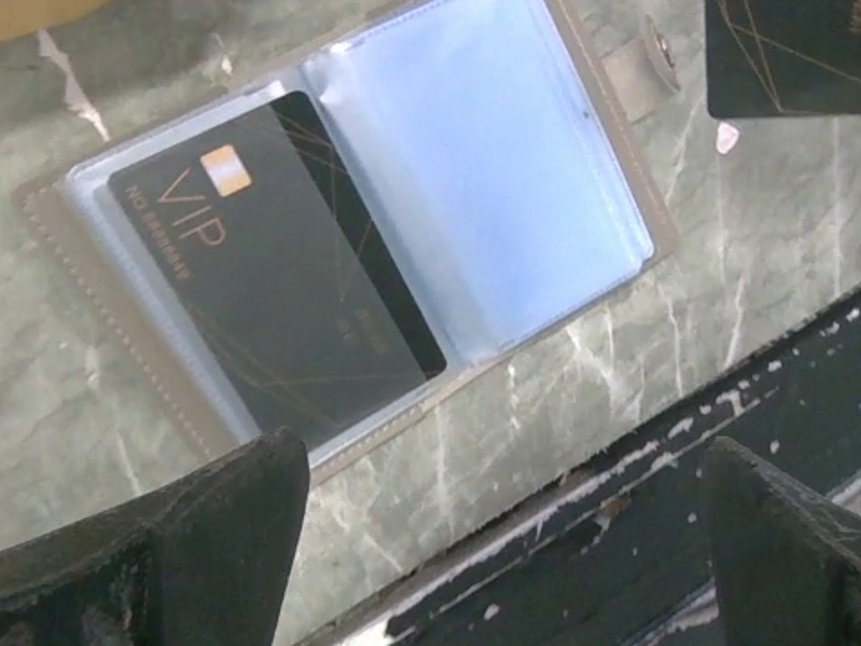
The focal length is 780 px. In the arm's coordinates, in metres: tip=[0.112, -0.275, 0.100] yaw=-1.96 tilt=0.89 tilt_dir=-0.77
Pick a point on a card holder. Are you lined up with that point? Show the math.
Card holder: at (346, 234)
Where the gripper would land if lowered vertically: (395, 397)
Offset right in the image ≈ -0.013 m
Offset up in the image ≈ 0.045 m
Image right, in the arm's axes = (cos(yaw), sin(yaw)) = (cos(-1.96), sin(-1.96)) = (-0.379, -0.925)
Image up, in the arm's axes = (-sin(yaw), cos(yaw)) = (0.925, -0.379)
Move = offset right * image right + offset up * image up = -0.013 * (-0.379, -0.925) + 0.045 * (0.925, -0.379) = (0.047, -0.005) m
New position = tip + move = (0.112, -0.275) + (0.047, -0.005) = (0.159, -0.280) m
Distance to move = sqrt(0.047^2 + (-0.005)^2) = 0.047 m
Lined up (within 0.02 m)? 0.047 >= 0.02, so no
